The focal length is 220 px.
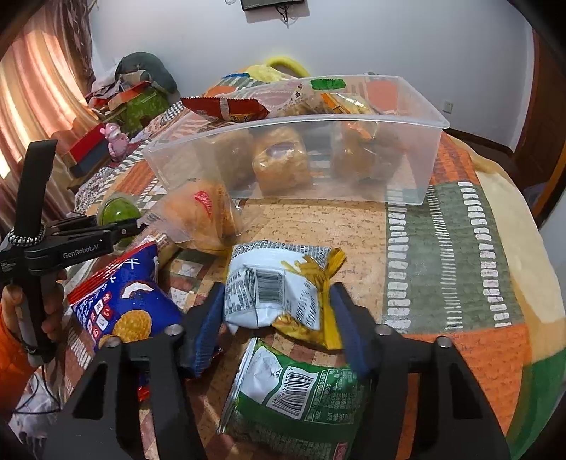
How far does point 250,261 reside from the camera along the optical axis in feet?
0.331

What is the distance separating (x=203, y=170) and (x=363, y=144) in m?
0.128

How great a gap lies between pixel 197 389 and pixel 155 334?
4.0 centimetres

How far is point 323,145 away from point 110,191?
47.0 centimetres

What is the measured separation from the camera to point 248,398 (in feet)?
0.227

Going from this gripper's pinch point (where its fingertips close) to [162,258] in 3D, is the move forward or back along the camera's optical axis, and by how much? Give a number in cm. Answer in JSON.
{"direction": "forward", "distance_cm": 2.4}

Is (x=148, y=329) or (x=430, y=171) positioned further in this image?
(x=430, y=171)

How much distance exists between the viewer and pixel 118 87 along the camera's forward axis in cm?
105.4

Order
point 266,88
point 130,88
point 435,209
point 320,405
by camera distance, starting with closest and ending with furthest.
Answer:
point 320,405, point 435,209, point 266,88, point 130,88

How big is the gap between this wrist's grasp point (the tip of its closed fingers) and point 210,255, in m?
0.060

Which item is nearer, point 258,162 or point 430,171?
point 430,171

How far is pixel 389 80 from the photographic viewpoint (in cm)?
17.9

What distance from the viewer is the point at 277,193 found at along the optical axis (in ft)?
0.578

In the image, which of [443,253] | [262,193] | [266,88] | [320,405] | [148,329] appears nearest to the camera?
[320,405]

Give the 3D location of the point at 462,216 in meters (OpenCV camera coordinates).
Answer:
(0.135, -0.014, 0.117)

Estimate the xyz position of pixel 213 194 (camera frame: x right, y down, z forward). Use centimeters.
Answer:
(-4.1, -2.6, 13.3)

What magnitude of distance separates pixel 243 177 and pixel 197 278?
0.284 ft

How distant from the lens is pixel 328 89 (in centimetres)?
17.3

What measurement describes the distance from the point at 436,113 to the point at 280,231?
14.0cm

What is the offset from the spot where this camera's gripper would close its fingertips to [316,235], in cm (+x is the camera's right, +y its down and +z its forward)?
(2.6, -3.6, 1.8)

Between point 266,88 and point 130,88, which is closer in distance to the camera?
point 266,88

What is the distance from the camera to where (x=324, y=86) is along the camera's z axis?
0.548ft

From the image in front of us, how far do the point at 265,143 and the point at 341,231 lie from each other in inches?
3.12

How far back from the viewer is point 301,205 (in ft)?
0.556

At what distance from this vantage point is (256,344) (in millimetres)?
92

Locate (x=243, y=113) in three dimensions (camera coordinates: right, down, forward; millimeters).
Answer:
(-33, -116, 183)

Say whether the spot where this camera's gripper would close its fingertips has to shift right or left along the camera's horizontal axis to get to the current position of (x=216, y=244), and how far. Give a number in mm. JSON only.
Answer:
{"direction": "left", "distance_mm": 38}
